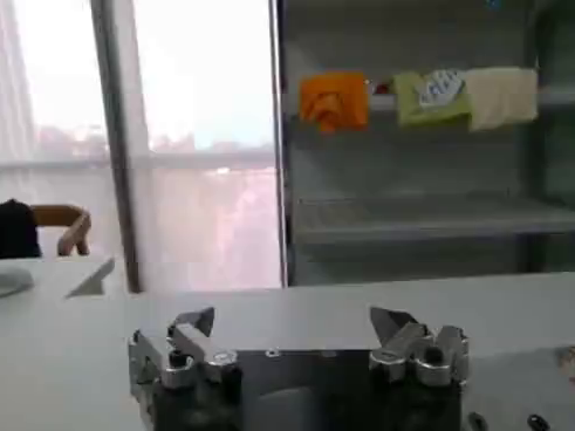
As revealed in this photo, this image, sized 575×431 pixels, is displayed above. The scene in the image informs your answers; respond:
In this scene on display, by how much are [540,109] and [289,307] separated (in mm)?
1055

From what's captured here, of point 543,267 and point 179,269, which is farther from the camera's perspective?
point 179,269

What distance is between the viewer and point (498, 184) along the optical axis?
58.82 inches

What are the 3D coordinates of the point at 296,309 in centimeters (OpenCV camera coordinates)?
(1.2, 12.1, 49.8)

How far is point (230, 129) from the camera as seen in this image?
162.1 centimetres

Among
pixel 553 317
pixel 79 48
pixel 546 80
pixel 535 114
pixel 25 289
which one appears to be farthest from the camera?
pixel 79 48

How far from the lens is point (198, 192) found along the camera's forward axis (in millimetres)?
1679

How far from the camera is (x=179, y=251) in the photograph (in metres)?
1.734

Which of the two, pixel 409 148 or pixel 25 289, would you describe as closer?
pixel 25 289

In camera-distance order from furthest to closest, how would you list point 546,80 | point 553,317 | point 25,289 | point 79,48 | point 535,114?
point 79,48, point 546,80, point 535,114, point 25,289, point 553,317

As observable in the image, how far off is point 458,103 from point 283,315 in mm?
841

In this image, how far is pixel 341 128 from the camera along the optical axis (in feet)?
3.473

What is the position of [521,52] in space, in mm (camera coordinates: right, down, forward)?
(840, -586, 1423)

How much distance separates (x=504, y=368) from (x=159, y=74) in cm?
160.2

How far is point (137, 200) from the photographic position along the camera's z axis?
169.0 centimetres

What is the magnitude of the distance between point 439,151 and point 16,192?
1.804 metres

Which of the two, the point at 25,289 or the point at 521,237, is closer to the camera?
the point at 25,289

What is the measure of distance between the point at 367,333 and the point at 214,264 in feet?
4.507

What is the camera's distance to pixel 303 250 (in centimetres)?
147.8

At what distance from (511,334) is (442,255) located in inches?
44.84

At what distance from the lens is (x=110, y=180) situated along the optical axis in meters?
1.681

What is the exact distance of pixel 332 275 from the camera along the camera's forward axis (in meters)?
1.510

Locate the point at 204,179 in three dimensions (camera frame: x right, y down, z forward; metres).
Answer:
(-0.362, -0.154, 1.666)
